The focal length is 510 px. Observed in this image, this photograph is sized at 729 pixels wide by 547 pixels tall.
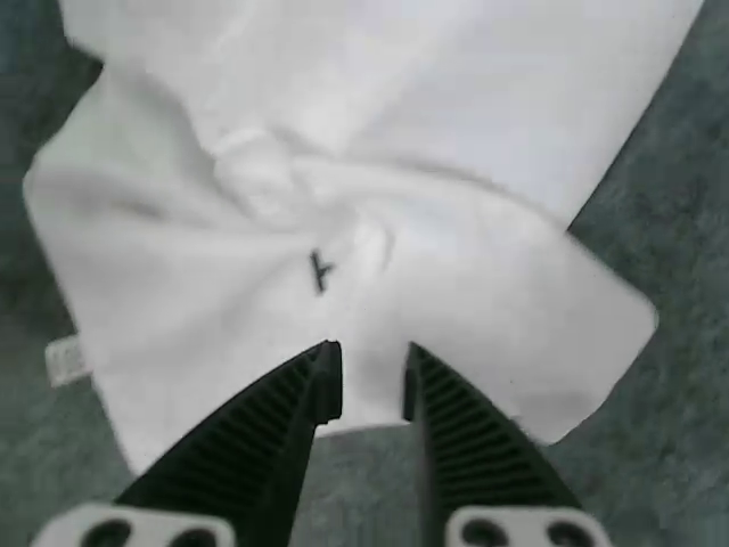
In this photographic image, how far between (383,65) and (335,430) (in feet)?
0.442

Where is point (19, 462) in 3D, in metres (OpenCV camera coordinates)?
(-0.143, 0.076, 0.206)

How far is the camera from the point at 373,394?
7.76 inches

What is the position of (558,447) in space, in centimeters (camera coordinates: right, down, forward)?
(7.4, 7.0, 21.0)

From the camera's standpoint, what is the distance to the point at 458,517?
7.4 centimetres

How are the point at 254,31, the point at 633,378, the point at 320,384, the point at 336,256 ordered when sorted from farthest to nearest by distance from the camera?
the point at 633,378 > the point at 336,256 > the point at 254,31 > the point at 320,384

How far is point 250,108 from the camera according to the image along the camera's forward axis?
0.157 m

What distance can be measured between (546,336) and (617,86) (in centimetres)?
8.8

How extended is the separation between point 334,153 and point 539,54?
0.224 feet

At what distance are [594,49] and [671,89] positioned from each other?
0.029 m

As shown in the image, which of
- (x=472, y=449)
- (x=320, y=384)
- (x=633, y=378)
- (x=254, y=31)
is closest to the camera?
(x=472, y=449)

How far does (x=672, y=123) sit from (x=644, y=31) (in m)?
0.030

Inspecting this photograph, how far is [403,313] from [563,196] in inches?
2.64

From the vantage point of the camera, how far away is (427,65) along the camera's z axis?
0.154 meters

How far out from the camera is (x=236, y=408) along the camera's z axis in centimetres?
10.3

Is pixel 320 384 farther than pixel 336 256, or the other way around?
pixel 336 256

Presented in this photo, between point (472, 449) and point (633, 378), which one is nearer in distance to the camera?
point (472, 449)

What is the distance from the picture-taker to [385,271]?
0.584ft

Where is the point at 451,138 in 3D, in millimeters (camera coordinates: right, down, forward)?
(24, -43, 162)

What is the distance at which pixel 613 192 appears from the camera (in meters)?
0.171

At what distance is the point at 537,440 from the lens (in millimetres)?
208

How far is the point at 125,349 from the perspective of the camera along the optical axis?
0.612 ft

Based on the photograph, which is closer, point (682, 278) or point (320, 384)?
point (320, 384)
